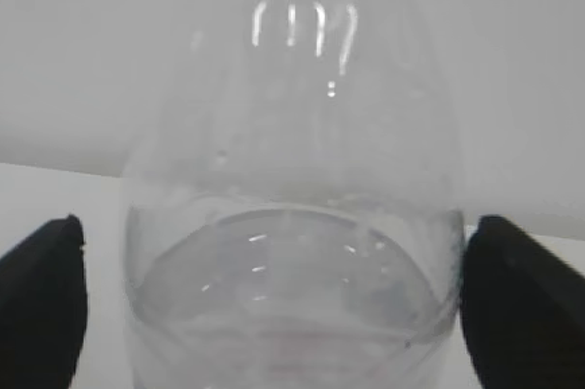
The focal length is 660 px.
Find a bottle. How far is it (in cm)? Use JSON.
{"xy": [295, 115], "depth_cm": 37.1}
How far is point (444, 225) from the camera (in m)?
0.366
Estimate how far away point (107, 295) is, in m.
0.313
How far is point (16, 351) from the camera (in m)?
0.085
